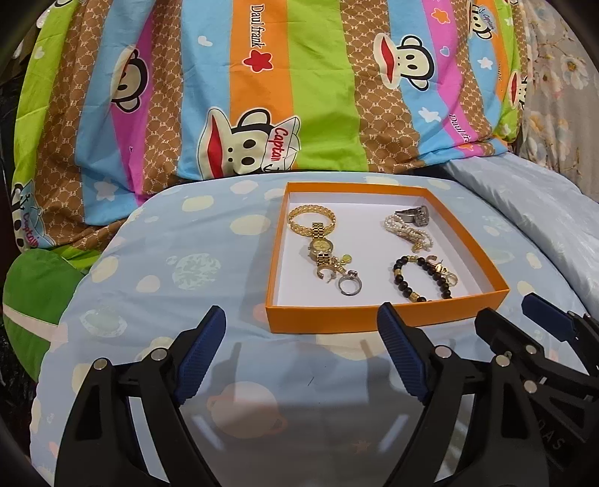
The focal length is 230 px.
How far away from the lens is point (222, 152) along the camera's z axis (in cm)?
41.3

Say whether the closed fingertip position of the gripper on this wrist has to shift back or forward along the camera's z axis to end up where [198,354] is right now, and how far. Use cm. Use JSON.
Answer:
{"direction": "back", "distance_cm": 5.2}

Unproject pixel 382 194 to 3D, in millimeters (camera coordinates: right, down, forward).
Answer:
(118, -70, 309)

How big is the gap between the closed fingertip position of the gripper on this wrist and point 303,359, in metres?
0.05

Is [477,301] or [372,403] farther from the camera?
[477,301]

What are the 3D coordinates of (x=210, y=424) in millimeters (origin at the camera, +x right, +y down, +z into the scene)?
(-55, 113, 102)

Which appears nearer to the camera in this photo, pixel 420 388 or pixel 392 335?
pixel 420 388

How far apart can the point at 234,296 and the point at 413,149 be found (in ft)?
1.54

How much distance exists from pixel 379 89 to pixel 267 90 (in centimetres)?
27.6

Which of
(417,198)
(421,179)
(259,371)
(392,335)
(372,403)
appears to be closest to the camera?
(392,335)

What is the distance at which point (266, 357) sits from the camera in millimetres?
145

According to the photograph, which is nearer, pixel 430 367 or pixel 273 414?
pixel 430 367

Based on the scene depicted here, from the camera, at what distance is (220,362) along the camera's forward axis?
14.0 cm

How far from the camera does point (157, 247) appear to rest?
0.24 m

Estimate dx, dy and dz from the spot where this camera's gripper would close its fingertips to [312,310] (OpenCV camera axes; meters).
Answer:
(0.008, 0.007, 0.010)

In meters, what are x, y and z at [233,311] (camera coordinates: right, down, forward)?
(-0.053, 0.055, 0.177)

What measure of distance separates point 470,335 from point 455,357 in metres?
0.12

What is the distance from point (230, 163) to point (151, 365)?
1.394 ft

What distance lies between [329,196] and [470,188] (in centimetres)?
33.7

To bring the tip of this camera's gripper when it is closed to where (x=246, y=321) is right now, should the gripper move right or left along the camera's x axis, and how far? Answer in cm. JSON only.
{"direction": "left", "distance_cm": 4.0}

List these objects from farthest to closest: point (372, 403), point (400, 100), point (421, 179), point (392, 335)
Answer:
point (400, 100), point (421, 179), point (372, 403), point (392, 335)

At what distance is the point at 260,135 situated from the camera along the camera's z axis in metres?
0.43

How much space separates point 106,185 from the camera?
1.241 ft

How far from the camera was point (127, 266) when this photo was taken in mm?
214

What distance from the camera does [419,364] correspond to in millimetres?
67

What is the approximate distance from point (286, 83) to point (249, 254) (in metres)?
0.40

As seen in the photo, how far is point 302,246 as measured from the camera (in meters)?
0.24
